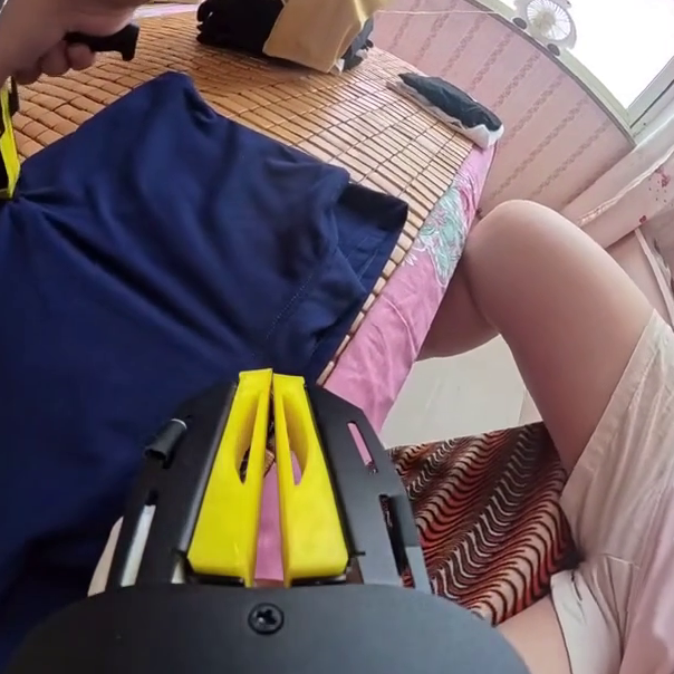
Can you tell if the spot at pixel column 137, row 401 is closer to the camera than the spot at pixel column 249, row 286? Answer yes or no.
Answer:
Yes
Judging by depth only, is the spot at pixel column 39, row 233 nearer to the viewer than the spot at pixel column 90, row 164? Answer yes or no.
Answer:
Yes
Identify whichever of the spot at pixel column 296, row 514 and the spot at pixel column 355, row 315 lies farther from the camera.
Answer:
The spot at pixel column 355, row 315
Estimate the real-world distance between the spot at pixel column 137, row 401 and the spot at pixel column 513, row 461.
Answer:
0.434 metres
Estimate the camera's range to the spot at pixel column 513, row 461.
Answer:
0.369 metres
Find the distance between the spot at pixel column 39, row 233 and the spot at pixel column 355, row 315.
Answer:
0.253 metres
